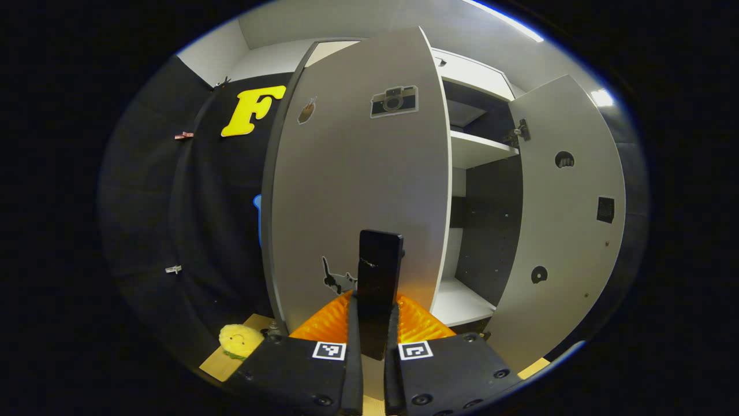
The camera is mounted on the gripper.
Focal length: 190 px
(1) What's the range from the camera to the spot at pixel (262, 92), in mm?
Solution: 231 mm
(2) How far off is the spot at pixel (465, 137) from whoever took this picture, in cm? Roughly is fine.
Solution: 12 cm
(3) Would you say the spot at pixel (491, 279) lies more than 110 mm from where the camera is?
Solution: Yes
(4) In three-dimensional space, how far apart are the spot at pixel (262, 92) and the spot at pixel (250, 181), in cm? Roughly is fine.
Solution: 20 cm
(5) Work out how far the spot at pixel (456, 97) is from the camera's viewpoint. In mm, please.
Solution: 134 mm
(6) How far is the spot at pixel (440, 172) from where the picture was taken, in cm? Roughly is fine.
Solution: 10 cm
